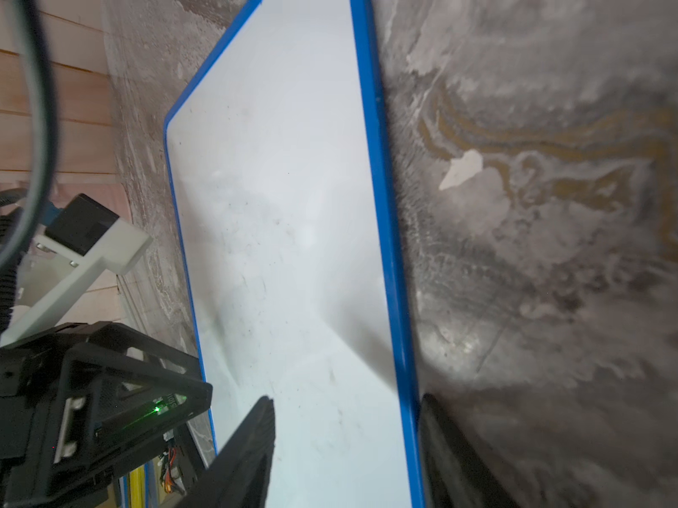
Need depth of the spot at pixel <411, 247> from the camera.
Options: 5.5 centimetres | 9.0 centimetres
9.0 centimetres
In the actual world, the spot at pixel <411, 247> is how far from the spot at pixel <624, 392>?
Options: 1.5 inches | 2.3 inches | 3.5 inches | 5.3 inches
2.3 inches
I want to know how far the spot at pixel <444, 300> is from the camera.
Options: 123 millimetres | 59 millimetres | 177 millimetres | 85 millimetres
85 millimetres
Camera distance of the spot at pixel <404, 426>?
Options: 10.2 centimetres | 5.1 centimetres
10.2 centimetres
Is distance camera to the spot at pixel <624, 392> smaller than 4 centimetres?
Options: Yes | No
No
